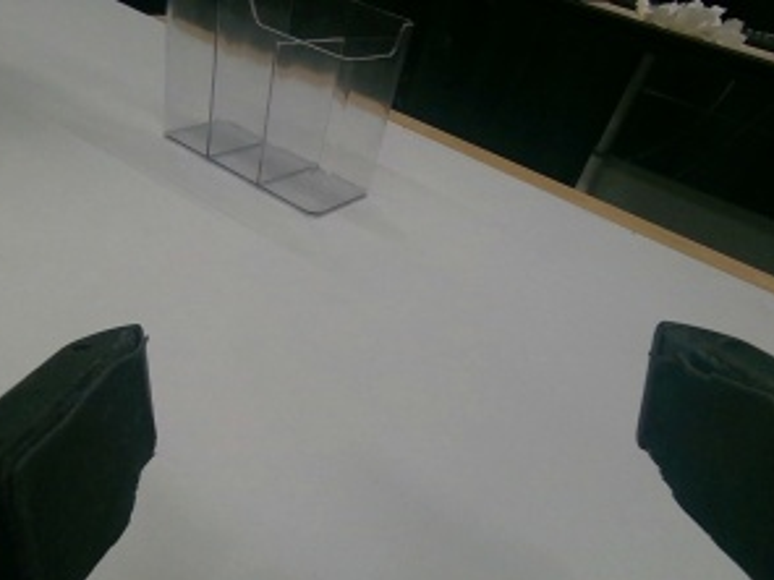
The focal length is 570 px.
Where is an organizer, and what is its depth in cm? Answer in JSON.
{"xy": [283, 66], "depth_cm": 28.6}
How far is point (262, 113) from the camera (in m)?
0.306
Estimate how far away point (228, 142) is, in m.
0.330
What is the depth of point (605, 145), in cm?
155.2
